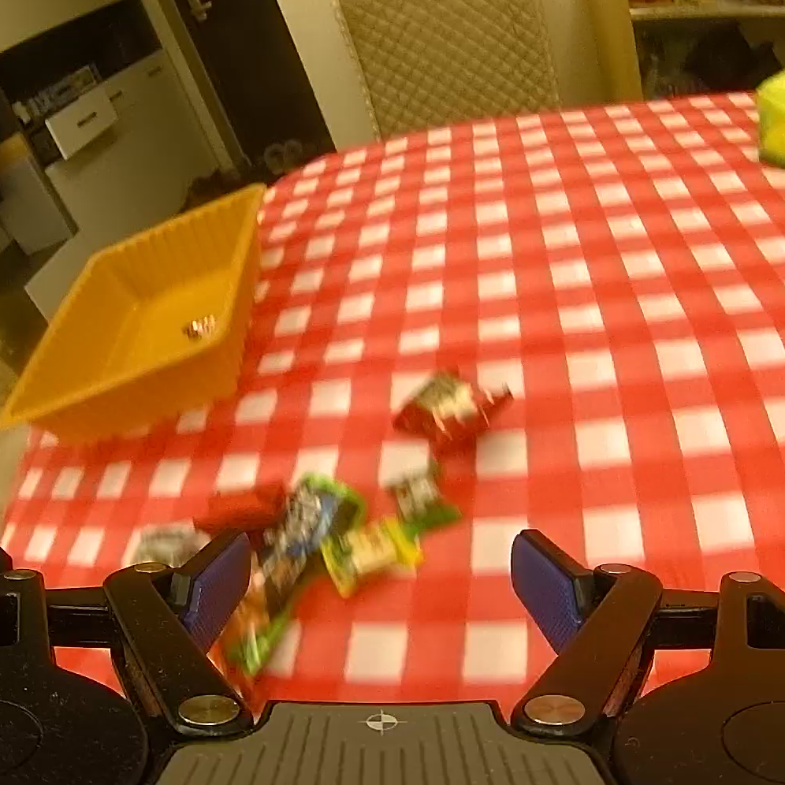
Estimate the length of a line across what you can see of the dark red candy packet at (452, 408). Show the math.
Physical size ~ 4.3 cm
Edge pixels: (424, 383), (480, 434)
Size in pixels = sqrt((480 - 424)**2 + (434 - 383)**2) = 76 px
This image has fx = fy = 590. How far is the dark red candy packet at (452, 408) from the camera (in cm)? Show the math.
Depth = focal length * physical size / size in pixels = 590 * 4.3 / 76 = 33.4 cm
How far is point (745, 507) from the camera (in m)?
0.246
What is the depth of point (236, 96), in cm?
303.4
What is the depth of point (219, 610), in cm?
10.6
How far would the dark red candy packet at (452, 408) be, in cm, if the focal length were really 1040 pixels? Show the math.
Depth = focal length * physical size / size in pixels = 1040 * 4.3 / 76 = 58.8 cm
